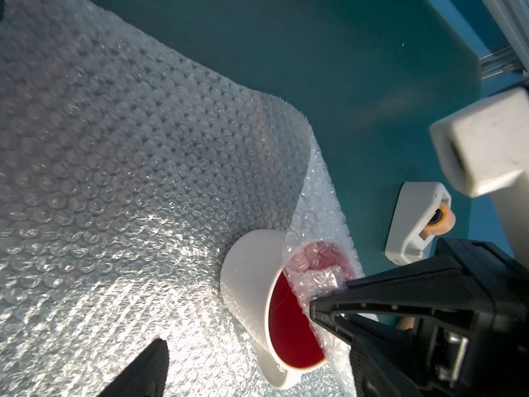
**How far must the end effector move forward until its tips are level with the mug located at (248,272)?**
56mm in the pointing direction.

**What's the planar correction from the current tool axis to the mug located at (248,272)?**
Move the gripper 8mm left and 21mm down.

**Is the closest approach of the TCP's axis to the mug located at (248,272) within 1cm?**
No

